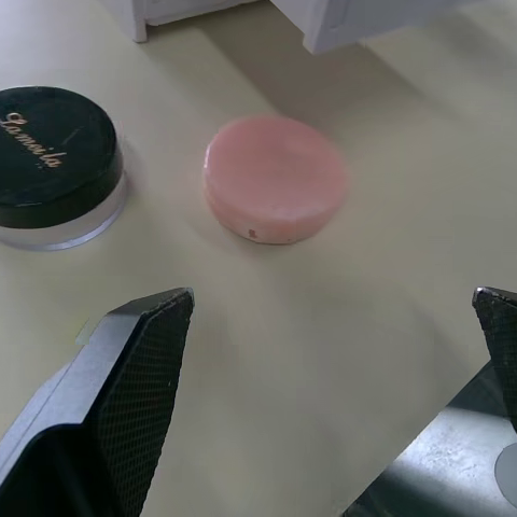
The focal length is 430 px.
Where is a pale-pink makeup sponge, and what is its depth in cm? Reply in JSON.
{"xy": [276, 180], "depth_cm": 16.2}
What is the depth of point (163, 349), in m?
0.081
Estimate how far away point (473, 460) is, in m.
0.259
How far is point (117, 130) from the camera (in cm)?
17.6
